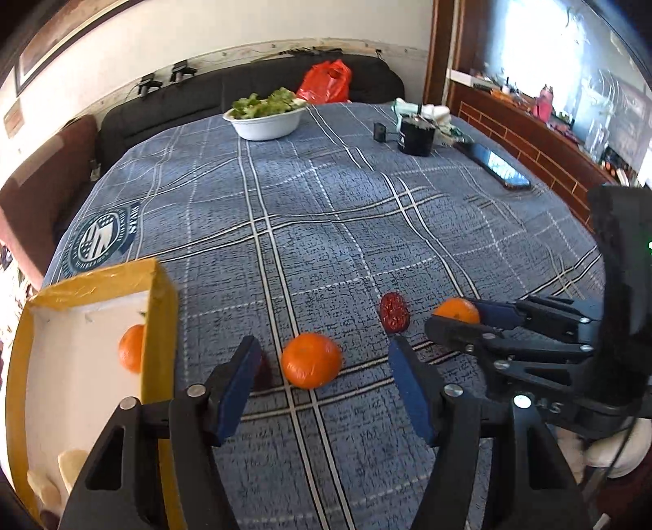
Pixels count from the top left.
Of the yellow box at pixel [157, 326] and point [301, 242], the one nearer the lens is the yellow box at pixel [157, 326].
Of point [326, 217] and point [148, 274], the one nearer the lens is point [148, 274].
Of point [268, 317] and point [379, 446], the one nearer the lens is point [379, 446].
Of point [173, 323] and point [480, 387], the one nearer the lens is point [480, 387].
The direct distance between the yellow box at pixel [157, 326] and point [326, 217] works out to 0.181 metres.
